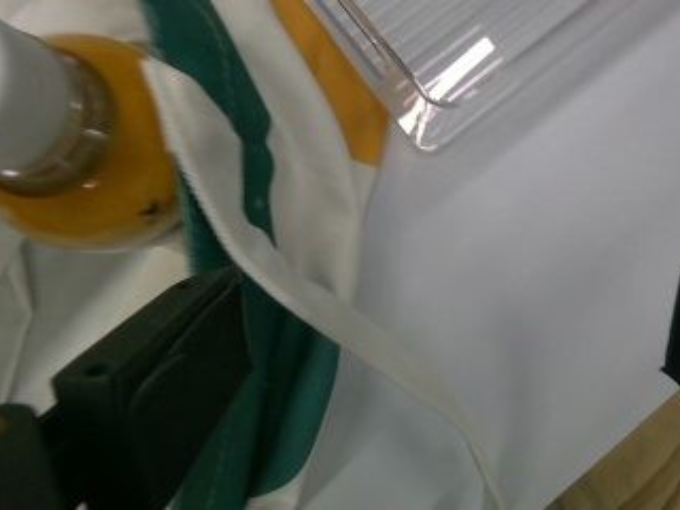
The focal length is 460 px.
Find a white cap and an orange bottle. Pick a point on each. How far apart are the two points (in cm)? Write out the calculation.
White cap: pixel (15, 92), depth ~ 8.5 cm
Orange bottle: pixel (66, 158), depth ~ 10.1 cm
Offset across the image ~ 0.9 cm
Depth offset = 10.1 - 8.5 = 1.6 cm
Total distance = sqrt(offset across the image**2 + depth offset**2) = sqrt(0.9**2 + 1.6**2) = 1.8 cm
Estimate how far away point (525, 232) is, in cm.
25.7
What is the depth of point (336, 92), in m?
0.21
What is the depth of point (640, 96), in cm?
26.4
